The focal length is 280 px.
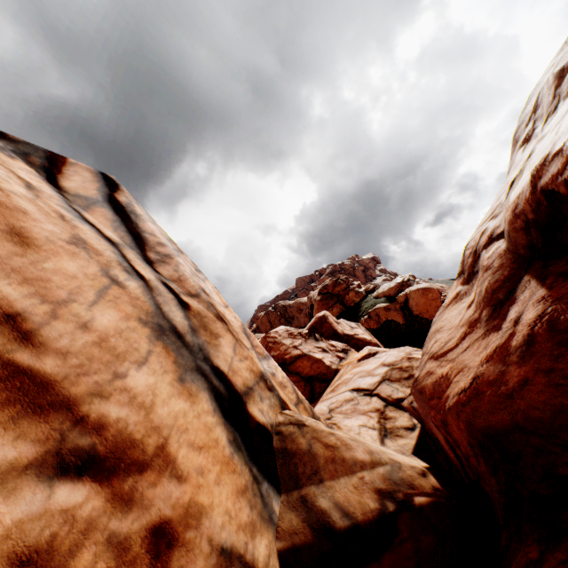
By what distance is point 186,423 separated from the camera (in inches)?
194

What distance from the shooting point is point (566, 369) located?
4.41 m

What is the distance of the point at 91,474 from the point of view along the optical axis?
332 centimetres

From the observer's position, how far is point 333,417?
11.2 metres

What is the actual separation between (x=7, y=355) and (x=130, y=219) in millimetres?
5394

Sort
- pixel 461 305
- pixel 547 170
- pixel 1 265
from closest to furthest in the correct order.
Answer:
pixel 1 265
pixel 547 170
pixel 461 305

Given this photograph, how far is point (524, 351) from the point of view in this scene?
16.4 feet

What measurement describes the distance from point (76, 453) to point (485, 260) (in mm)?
9120

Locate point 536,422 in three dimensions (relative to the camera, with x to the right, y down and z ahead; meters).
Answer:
(4.11, 2.25, 4.62)

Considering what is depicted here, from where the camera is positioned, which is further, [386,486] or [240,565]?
[386,486]

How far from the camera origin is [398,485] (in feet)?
18.7

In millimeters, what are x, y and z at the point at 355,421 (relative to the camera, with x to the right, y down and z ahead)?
(2671, 5126, 10617)

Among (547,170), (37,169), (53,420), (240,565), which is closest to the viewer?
(53,420)

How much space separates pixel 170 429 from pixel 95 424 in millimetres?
1212

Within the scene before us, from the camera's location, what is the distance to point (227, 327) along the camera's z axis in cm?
827

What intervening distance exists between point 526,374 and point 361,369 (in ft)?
35.3

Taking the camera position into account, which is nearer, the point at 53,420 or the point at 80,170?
the point at 53,420

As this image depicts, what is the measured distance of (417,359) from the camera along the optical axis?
44.5 feet

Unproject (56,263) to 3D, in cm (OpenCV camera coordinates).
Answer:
(-373, -34, 465)

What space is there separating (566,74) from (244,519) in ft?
47.9

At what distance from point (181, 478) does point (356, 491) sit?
11.5 feet

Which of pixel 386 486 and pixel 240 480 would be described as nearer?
pixel 240 480

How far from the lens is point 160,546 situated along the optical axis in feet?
11.4
